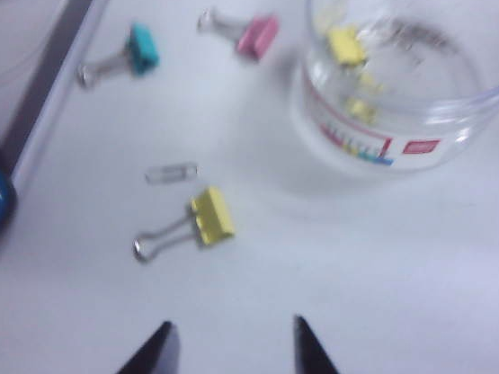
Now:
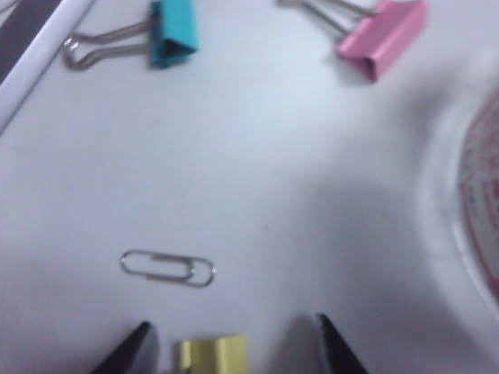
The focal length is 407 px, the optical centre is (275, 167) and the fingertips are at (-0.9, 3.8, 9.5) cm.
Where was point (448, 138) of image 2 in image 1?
[299, 80]
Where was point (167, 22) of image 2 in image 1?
[141, 47]
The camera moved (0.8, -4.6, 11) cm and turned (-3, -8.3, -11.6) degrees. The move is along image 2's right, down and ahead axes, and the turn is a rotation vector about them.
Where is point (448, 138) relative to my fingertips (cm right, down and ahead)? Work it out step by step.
Match in image 1: (299, 80)
Lens distortion: small
Without the rotation = (299, 80) rotated by (3, 8.3, 11.6) degrees = (379, 68)
Disparity in y = 68 - 138 = -70 px
Pixels from centre = 68 - 167 = -99 px
Depth = (focal length × move down - pixels from centre × move ahead) / disparity = (407 × (-4.6) - (-99) × 11) / (-70) = (-1872.2 - (-1089)) / (-70) = -783.2 / (-70) = 11.2 cm
Right of the camera = (x - centre x) × depth / focal length = (448 - 275) × 11.2 / 407 = 4.8 cm
Down from the camera = (y - centre y) × depth / focal length = (138 - 167) × 11.2 / 407 = -0.8 cm
Offset = (right, down, depth) - fingertips = (4.8, -0.8, 11.2) - (-0.9, 3.8, 9.5) = (5.7, -4.6, 1.7) cm
Between the fingers? no
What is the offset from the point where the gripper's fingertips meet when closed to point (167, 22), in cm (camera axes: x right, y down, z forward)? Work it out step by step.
Match in image 1: (141, 47)
Lens distortion: small
Without the rotation = (141, 47) rotated by (3, 8.3, 11.6) degrees = (230, 9)
Disparity in x = 230 - 167 = 63 px
Pixels from centre = 230 - 275 = -45 px
Depth = (focal length × move right - pixels from centre × move ahead) / disparity = (407 × 0.8 - (-45) × 11) / 63 = (325.6 - (-495)) / 63 = 820.6 / 63 = 13.0 cm
Right of the camera = (x - centre x) × depth / focal length = (167 - 275) × 13.0 / 407 = -3.4 cm
Down from the camera = (y - centre y) × depth / focal length = (22 - 167) × 13.0 / 407 = -4.6 cm
Offset = (right, down, depth) - fingertips = (-3.4, -4.6, 13.0) - (-0.9, 3.8, 9.5) = (-2.5, -8.4, 3.5) cm
Between the fingers? no
